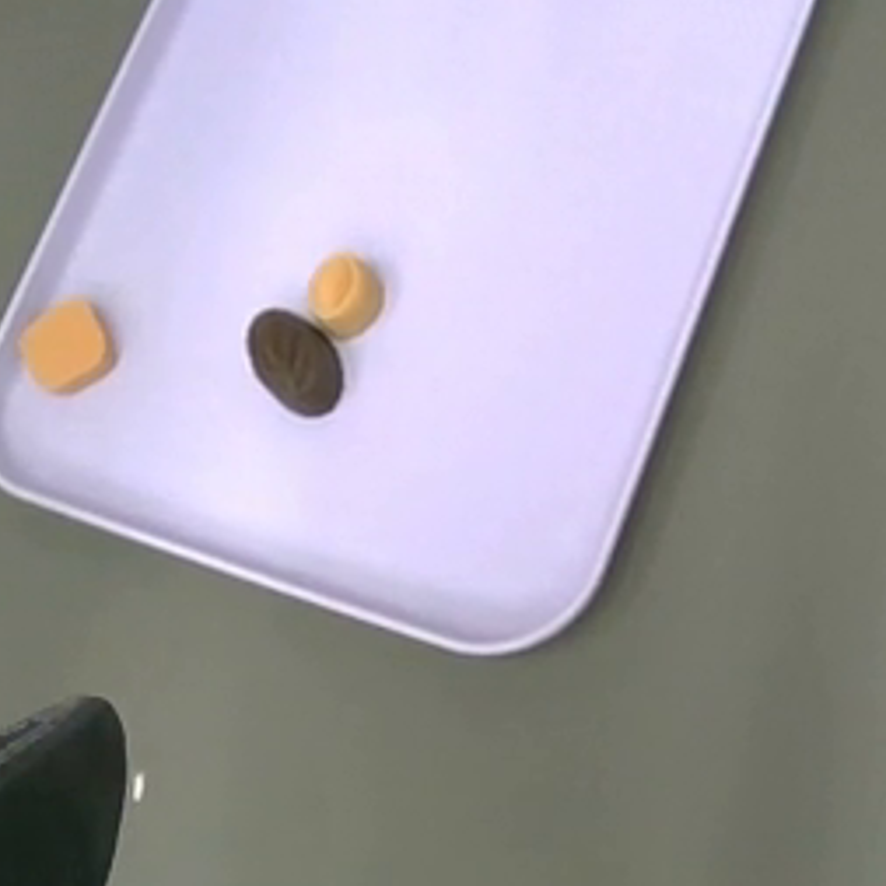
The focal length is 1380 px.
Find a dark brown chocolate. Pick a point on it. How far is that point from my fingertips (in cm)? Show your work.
Where the fingertips would meet: at (525, 723), depth ≈ 14.9 cm
Dark brown chocolate: at (292, 358), depth ≈ 41.5 cm
Forward = object depth − fingertip depth = 41.5 − 14.9 = 26.6 cm
Right of the fingertips ≈ -7.7 cm
Down from the fingertips ≈ -7.4 cm
Total distance = √(forward² + right² + down²) = √(26.6² + (-7.7)² + (-7.4)²) = 28.7 cm
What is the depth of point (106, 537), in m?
0.432
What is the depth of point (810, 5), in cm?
41.4
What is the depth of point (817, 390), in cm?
39.2
